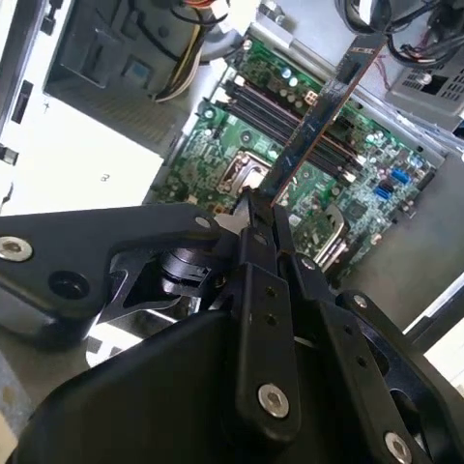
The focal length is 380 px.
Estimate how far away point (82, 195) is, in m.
0.26
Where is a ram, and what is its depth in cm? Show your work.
Location: (324, 111)
Edge pixels: (267, 194), (375, 32)
Size in the image = √((375 - 267)² + (194 - 32)²) = 195 px
Physical size ≈ 7.9 cm
Distance = focal length × physical size / size in the image = 380 × 7.9 / 195 = 15.4 cm
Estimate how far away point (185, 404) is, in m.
0.06
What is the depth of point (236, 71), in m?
0.36
